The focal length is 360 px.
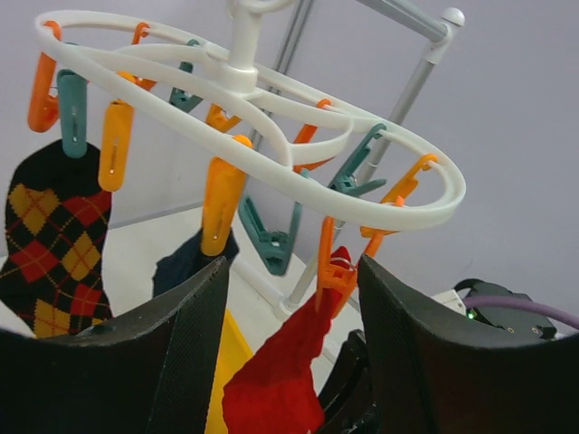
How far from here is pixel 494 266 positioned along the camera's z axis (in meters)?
0.709

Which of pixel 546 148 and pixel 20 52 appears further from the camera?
pixel 546 148

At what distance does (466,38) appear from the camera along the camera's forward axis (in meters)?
0.650

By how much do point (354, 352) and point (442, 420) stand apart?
217mm

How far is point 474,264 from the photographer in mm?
731

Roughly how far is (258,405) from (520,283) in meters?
0.641

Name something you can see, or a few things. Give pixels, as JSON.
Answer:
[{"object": "orange peg", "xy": [331, 271]}, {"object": "navy sock", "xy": [185, 262]}, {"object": "argyle sock", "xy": [53, 240]}]

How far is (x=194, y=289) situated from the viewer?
0.104m

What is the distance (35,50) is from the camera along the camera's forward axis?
49.2cm

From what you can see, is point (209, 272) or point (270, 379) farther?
point (270, 379)

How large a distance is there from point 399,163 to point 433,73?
7.46 inches

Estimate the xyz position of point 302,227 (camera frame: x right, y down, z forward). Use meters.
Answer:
(0.022, 0.024, 0.973)

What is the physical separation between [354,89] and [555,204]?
45.8 cm

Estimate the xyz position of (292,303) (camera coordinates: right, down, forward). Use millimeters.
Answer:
(-4, 176, 737)

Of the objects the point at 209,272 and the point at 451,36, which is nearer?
the point at 209,272

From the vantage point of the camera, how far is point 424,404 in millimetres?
71

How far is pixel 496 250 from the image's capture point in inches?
27.58

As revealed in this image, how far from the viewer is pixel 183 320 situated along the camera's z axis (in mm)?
89
